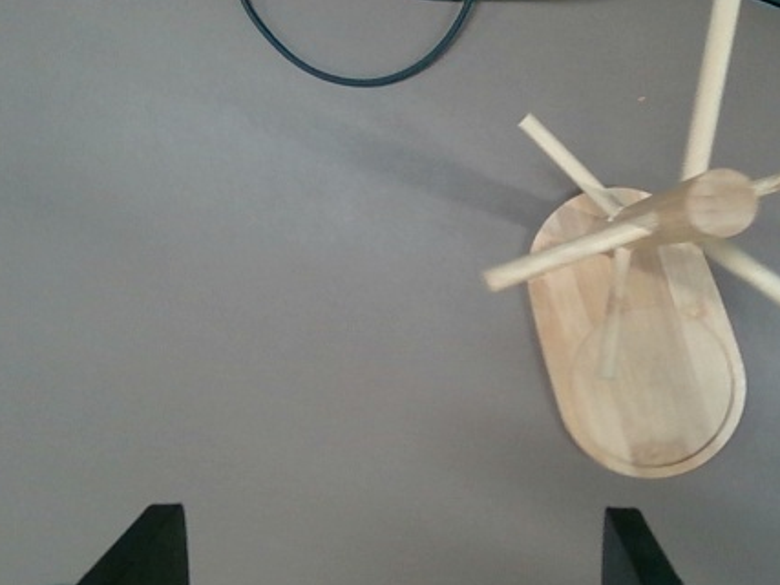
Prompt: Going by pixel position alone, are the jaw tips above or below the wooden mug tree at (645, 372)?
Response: Below.

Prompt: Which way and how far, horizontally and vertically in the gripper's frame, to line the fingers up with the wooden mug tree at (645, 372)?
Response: Right by 16.3 centimetres, down by 3.7 centimetres.

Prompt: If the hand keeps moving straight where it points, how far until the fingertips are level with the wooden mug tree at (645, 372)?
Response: Around 35.9 centimetres.

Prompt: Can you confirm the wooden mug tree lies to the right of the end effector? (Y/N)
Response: Y.

